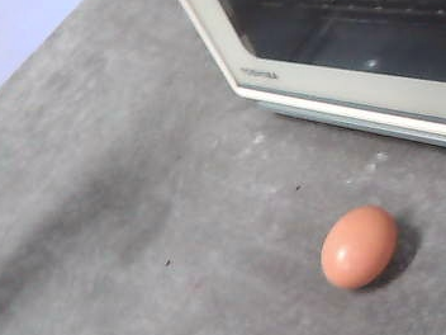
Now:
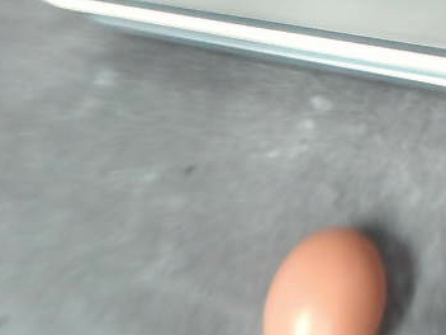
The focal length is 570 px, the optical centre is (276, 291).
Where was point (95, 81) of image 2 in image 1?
[253, 140]
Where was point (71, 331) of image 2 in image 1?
[208, 268]
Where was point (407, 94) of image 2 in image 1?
[432, 152]
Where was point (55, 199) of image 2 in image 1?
[215, 199]
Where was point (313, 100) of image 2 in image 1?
[378, 154]
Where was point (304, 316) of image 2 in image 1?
[343, 247]
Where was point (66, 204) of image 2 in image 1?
[221, 202]
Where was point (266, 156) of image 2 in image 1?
[345, 181]
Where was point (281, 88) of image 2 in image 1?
[361, 147]
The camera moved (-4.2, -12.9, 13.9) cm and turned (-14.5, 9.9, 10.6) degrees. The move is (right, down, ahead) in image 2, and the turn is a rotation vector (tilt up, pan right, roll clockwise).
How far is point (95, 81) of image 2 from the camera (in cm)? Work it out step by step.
Same point in image 1: (253, 140)
Lens distortion: small
Corrected for the turn = (253, 140) rotated by (14.5, -9.9, -10.6) degrees = (98, -18)
Parallax in y = -18 - 81 = -99 px
Pixels from centre = -18 - 291 = -309 px
Depth = (focal length * move down - pixels from centre * move ahead) / parallax = (570 * (-12.9) - (-309) * 13.9) / (-99) = (-7353 - (-4295.1)) / (-99) = -3057.9 / (-99) = 30.9 cm
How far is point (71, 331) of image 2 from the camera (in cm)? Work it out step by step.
Same point in image 1: (208, 268)
Lens distortion: small
Corrected for the turn = (208, 268) rotated by (14.5, -9.9, -10.6) degrees = (82, 139)
Parallax in y = 139 - 331 = -192 px
Pixels from centre = 139 - 291 = -152 px
Depth = (focal length * move down - pixels from centre * move ahead) / parallax = (570 * (-12.9) - (-152) * 13.9) / (-192) = (-7353 - (-2112.8)) / (-192) = -5240.2 / (-192) = 27.3 cm
